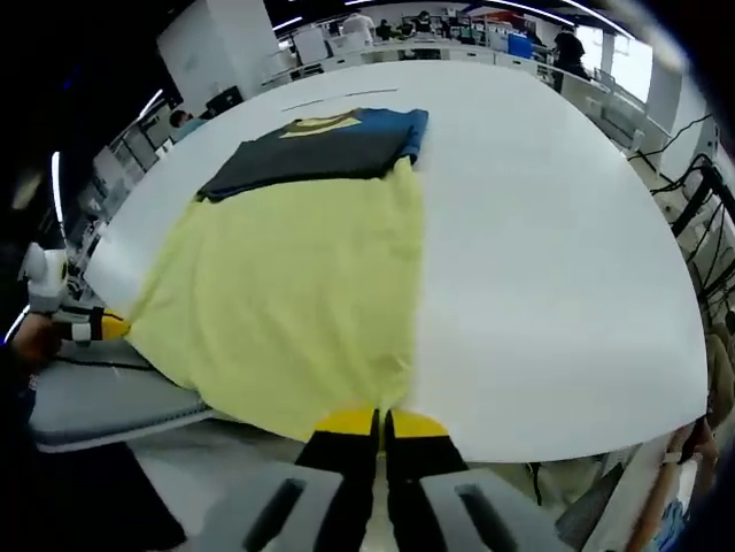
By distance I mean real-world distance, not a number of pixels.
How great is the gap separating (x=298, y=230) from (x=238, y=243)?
6.7 centimetres

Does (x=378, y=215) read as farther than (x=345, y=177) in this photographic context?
No

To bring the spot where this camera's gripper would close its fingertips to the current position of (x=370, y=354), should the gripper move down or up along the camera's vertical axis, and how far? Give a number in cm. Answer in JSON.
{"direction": "up", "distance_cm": 2.5}

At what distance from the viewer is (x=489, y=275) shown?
141 mm

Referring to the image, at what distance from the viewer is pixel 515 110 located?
268mm

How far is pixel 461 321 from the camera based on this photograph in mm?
132

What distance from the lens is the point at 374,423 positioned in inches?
3.85

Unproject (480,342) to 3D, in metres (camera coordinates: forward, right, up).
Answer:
(0.124, 0.057, -0.026)

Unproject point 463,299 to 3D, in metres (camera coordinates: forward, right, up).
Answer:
(0.137, 0.051, -0.002)

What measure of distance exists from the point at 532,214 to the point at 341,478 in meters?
0.209

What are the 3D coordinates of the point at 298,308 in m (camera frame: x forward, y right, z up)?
(0.144, -0.050, -0.008)

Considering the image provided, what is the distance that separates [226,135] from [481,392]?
2.604 feet

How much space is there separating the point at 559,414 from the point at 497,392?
43 millimetres

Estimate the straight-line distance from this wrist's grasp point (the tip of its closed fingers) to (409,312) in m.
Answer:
0.047

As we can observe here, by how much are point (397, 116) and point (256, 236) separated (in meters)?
0.245

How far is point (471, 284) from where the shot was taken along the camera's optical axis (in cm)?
14.1

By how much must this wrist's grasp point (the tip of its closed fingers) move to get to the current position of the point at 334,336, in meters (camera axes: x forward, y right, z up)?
(0.004, -0.035, 0.033)

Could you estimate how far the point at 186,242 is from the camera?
0.752ft

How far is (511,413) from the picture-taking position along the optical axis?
102mm

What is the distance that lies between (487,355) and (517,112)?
410mm

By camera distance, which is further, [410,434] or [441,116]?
[441,116]

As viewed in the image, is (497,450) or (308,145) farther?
(308,145)

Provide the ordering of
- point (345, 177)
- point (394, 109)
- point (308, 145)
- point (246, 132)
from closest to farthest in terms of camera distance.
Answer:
point (345, 177)
point (308, 145)
point (394, 109)
point (246, 132)

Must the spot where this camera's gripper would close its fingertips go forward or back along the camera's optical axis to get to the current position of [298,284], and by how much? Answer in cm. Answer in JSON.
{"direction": "forward", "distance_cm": 2.5}

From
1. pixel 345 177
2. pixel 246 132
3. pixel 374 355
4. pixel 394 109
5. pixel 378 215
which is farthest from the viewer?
pixel 246 132

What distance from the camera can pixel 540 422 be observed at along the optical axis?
95mm

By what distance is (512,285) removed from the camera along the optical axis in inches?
5.33
